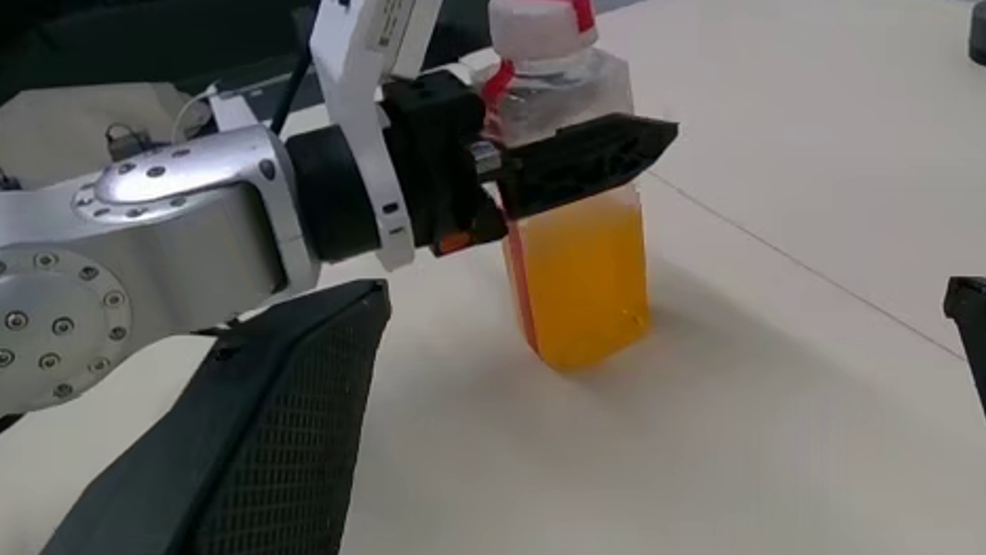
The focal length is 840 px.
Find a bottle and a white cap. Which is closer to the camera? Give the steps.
Bottle: pixel (579, 256), depth ≈ 34.5 cm
White cap: pixel (541, 20), depth ≈ 29.2 cm
Comparison: 29.2 < 34.5
Closer to the camera: white cap
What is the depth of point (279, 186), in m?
0.27
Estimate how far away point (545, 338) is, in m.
0.36
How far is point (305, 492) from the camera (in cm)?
7.3
